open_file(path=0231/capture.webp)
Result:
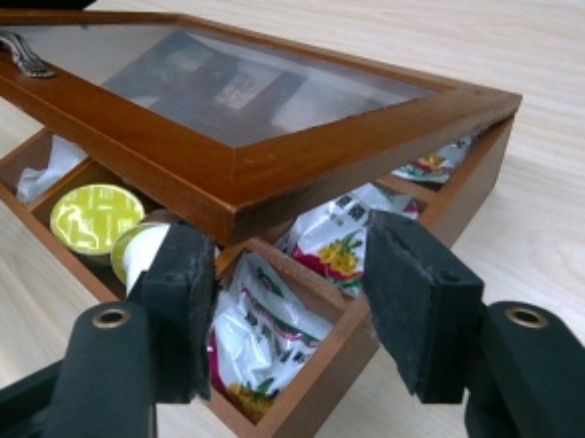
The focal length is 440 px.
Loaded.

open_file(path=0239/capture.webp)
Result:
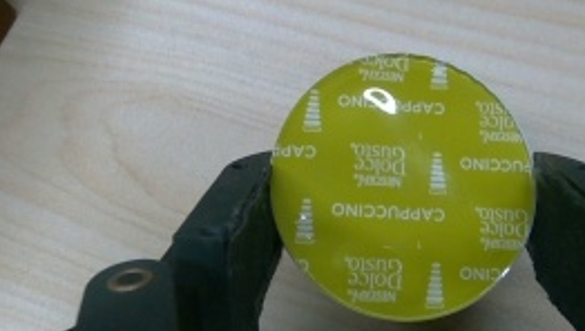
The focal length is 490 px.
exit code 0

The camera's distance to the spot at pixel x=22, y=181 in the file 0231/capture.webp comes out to 28.5cm.
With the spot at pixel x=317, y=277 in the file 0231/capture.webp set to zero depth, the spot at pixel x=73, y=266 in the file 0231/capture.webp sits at 2.8cm.
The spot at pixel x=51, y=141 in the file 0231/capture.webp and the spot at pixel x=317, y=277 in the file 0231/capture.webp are 22.4cm apart.
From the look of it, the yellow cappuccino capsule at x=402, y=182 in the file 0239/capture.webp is 8.2cm from the camera.
